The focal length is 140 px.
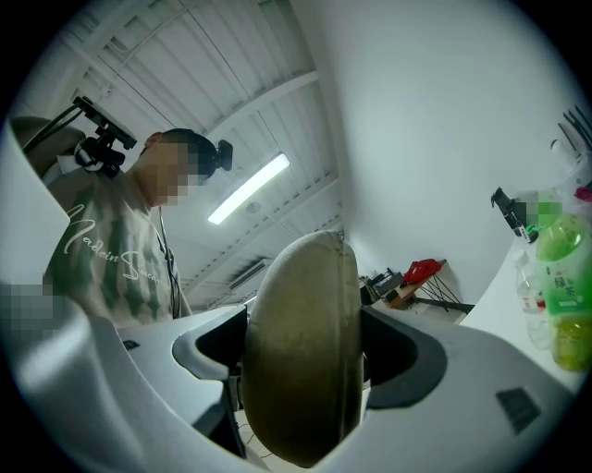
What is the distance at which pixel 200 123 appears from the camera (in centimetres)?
95.1

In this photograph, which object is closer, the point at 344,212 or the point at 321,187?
the point at 321,187

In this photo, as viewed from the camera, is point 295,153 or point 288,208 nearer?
point 295,153

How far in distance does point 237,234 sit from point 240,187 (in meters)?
1.38

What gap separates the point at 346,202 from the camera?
3.01 m

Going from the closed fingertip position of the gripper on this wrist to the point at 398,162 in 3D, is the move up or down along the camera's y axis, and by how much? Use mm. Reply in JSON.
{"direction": "up", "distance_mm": 752}

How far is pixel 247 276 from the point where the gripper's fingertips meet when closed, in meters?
3.82

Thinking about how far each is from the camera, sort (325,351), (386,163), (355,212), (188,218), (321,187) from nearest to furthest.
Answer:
(325,351) → (386,163) → (188,218) → (321,187) → (355,212)

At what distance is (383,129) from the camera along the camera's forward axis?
89.3 cm

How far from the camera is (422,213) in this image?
1.12 m

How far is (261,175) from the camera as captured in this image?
1408 millimetres

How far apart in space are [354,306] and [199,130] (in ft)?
5.83

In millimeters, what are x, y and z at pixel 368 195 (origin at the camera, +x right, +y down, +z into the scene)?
(1051, -661, 1927)

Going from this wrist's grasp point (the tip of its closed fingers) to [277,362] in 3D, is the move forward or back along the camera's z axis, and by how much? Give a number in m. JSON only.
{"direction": "back", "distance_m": 0.047}

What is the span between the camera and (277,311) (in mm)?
70

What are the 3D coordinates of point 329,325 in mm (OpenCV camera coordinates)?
(17, 47, 67)

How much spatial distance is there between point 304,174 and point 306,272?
238.9 centimetres

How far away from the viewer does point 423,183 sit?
0.90 m

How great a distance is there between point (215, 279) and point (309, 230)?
2.89 metres

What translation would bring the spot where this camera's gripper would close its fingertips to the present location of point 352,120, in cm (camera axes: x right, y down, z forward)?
(55.4, -125.6, 100.4)

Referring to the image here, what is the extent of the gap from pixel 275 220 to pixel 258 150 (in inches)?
49.93

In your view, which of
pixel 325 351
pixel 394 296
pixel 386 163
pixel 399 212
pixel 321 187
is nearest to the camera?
pixel 325 351

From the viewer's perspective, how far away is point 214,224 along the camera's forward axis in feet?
6.84

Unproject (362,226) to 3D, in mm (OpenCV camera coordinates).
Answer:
(1466, -287, 3066)

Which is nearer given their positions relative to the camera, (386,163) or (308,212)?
(386,163)

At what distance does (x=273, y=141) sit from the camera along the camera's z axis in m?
1.51

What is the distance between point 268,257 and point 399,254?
3.24 metres
